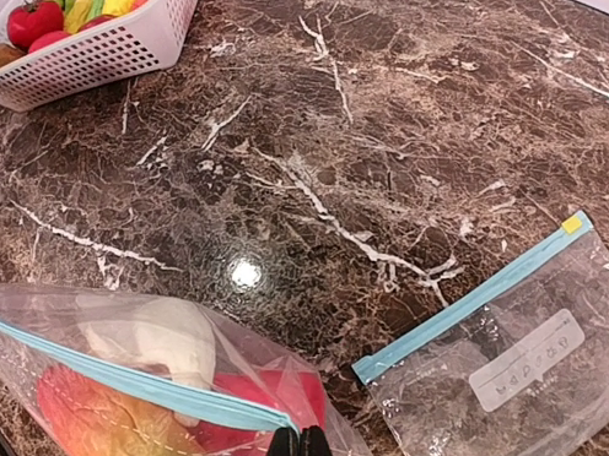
Query: Is the point at (556, 7) less than 0.3 meters out from the lens?
Options: Yes | No
Result: No
Query: Could you figure out which of the point at (102, 41) and the point at (571, 414) is farther away?
Options: the point at (102, 41) | the point at (571, 414)
Result: the point at (102, 41)
Query: Can you estimate how far the point at (252, 190) is from the point at (556, 7)?
Options: 0.381 meters | 0.591 meters
Result: 0.381 meters
Query: How far apart are the point at (15, 197) and the point at (102, 41) in real space, point to point?
Options: 0.217 meters | 0.106 meters | 0.052 meters | 0.441 meters
Result: 0.217 meters
Query: The point at (15, 197) and the point at (454, 300): which one is nearer to the camera?
Options: the point at (454, 300) | the point at (15, 197)
Result: the point at (454, 300)
Query: Tell me the distance from the camera to the point at (252, 190).
Options: 0.111 meters | 0.341 meters | 0.598 meters | 0.195 meters
Result: 0.341 meters
